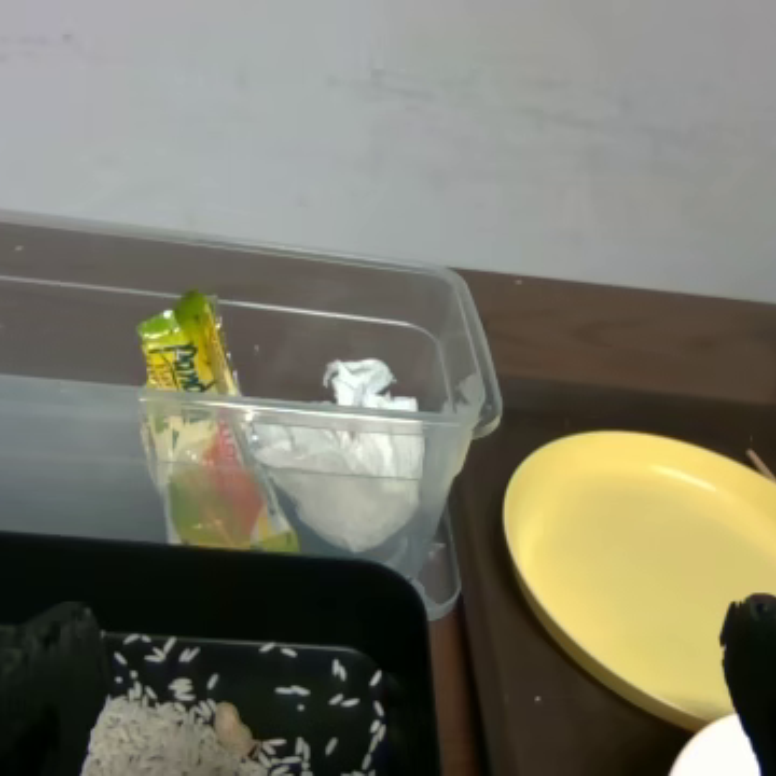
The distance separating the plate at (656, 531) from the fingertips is 30 cm.
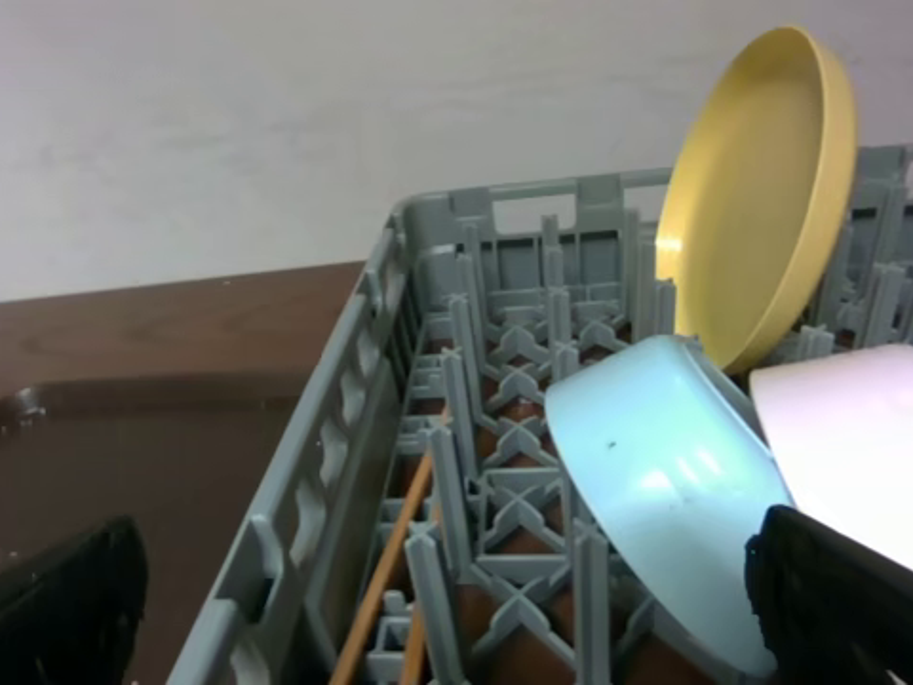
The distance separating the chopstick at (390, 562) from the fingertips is 19 cm.
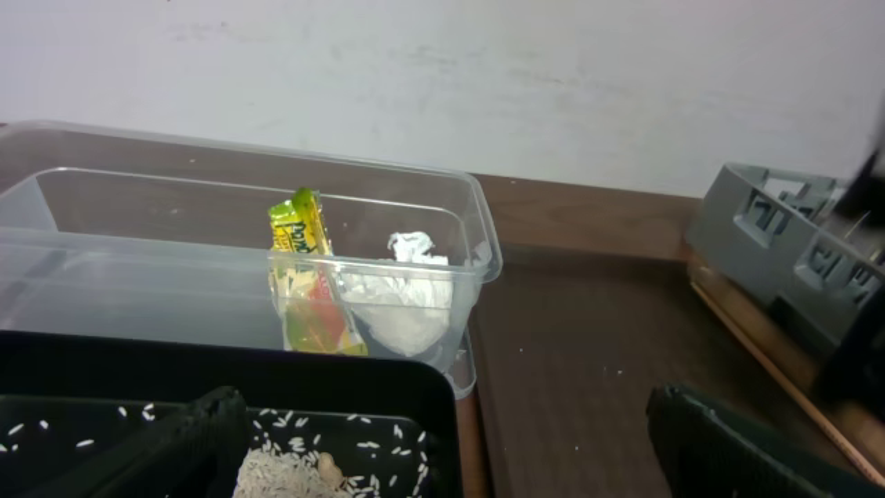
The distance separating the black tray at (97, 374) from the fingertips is 25 cm.
